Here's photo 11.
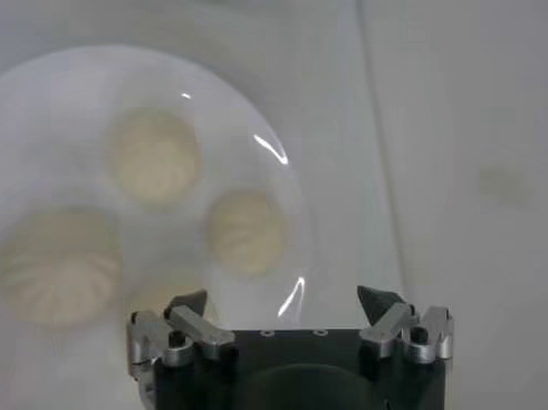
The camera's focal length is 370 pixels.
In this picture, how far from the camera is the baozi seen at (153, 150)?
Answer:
326 mm.
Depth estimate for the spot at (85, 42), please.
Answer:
312 mm.
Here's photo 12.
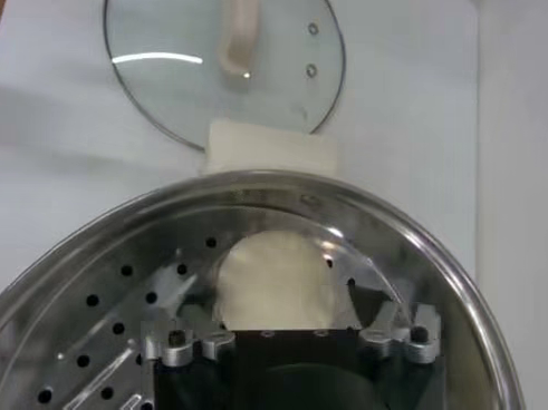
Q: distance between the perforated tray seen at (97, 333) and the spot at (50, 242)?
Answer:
176 mm.
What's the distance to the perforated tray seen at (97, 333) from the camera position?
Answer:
211 mm.
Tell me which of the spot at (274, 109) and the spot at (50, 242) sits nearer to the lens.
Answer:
The spot at (50, 242).
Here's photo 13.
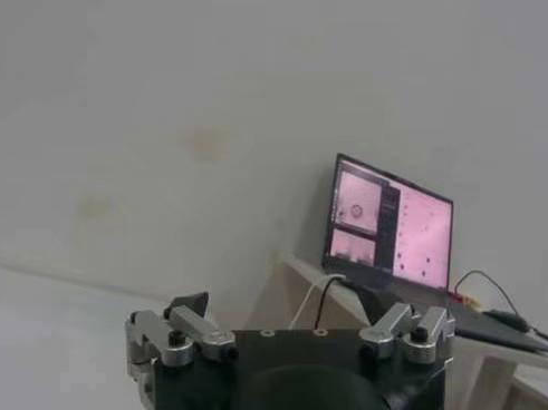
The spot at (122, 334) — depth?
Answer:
516 mm.
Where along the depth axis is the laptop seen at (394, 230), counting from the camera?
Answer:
834 mm.
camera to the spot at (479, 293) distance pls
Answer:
1009 mm.
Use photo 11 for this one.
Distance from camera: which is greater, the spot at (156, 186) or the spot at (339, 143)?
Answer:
The spot at (339, 143).
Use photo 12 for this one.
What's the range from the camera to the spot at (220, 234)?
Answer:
239 mm.
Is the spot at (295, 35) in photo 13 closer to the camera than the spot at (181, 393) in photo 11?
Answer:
No.
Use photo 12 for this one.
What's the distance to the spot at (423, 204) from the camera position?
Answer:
483 mm.
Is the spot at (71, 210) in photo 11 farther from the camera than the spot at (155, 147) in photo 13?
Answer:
No.
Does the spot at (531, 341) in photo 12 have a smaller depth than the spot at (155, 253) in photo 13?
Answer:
Yes.
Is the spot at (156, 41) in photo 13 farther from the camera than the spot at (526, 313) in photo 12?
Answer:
Yes.
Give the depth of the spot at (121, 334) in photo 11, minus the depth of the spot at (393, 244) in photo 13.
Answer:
-539 mm.
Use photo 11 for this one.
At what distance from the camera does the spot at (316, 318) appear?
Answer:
406 mm.
